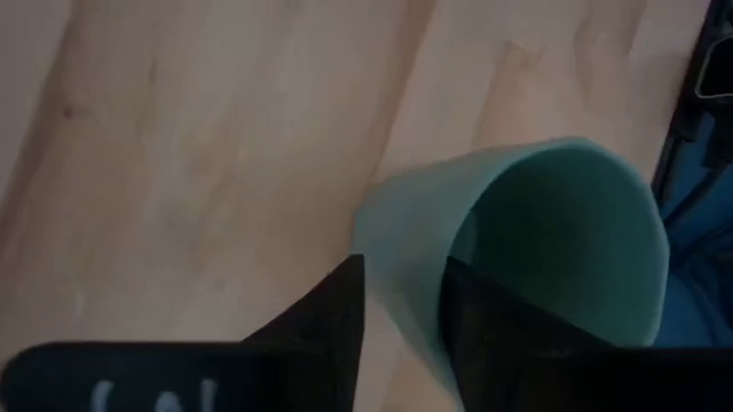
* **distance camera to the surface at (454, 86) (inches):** 8
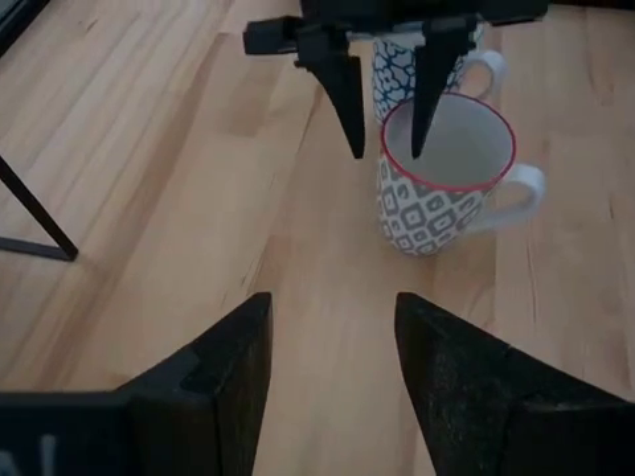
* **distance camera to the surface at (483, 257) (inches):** 14
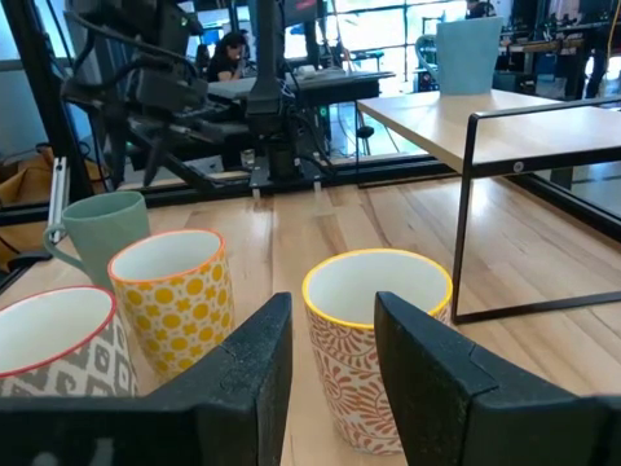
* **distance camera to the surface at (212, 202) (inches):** 29
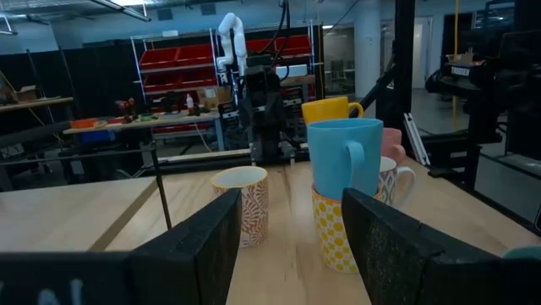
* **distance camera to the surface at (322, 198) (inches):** 13
